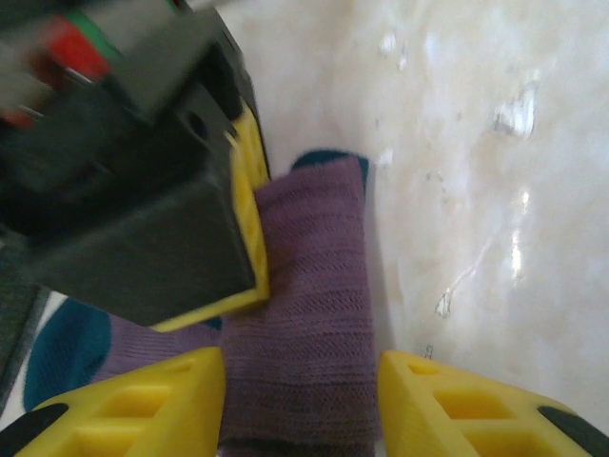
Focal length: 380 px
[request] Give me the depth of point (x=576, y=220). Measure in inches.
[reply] 4.0 inches
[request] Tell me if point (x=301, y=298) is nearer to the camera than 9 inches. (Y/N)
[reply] Y
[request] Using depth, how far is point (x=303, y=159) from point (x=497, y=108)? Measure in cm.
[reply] 7.1 centimetres
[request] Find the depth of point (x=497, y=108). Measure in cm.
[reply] 11.9 centimetres
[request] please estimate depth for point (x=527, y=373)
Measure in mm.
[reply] 101 millimetres
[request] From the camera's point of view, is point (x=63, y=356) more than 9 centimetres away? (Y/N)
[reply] Y
